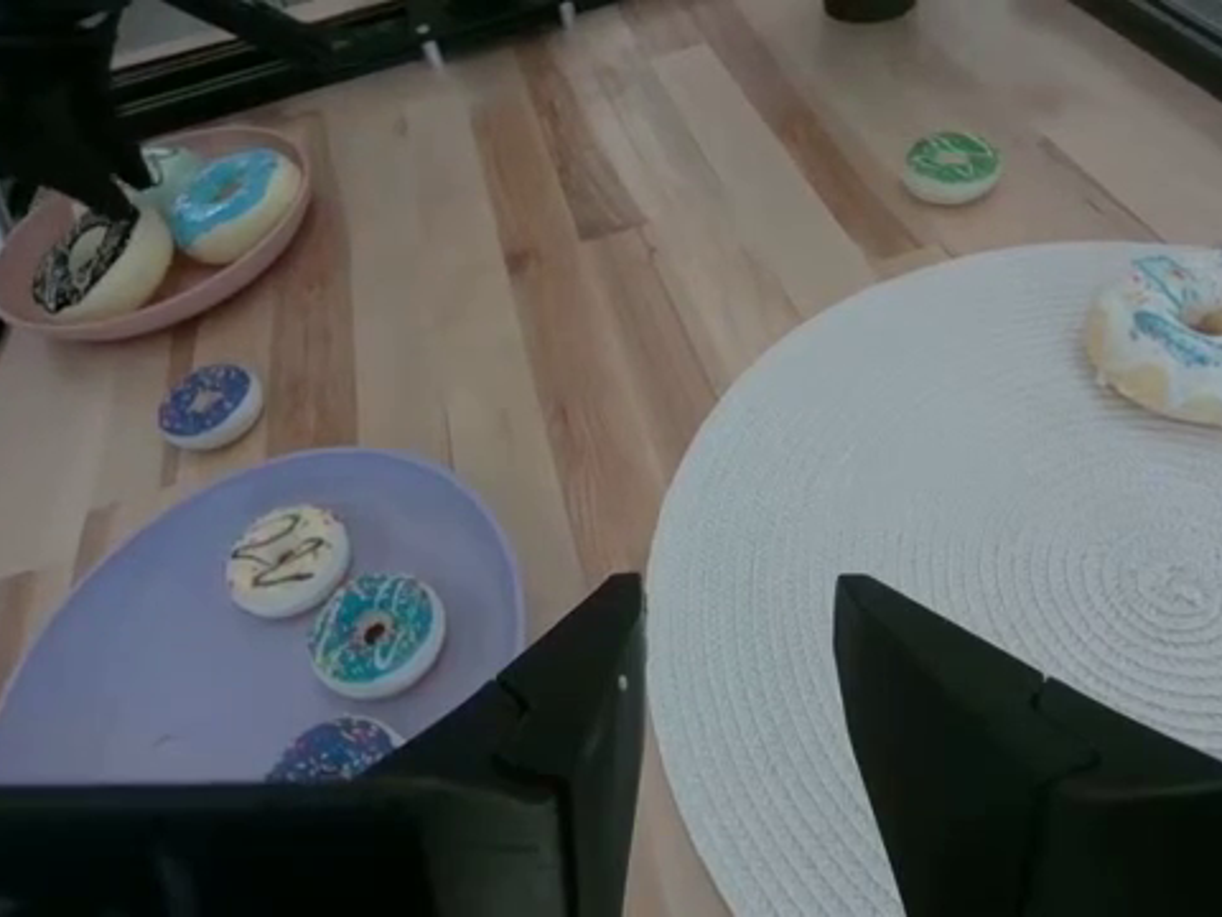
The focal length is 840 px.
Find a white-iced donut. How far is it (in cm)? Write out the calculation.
Location: (288, 559)
Opposite edges: (227, 579), (347, 545)
Size in the image = √((347 − 227)² + (579 − 545)²) = 125 px
Real size ≈ 4.7 cm
Depth = focal length × real size ÷ size in the image = 840 × 4.7 ÷ 125 = 31.6 cm
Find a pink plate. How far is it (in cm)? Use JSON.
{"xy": [197, 284], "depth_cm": 48.5}
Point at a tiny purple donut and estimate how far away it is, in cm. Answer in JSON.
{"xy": [334, 752], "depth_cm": 27.4}
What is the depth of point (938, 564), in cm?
30.4
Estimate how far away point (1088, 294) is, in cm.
37.4
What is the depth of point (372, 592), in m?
0.313
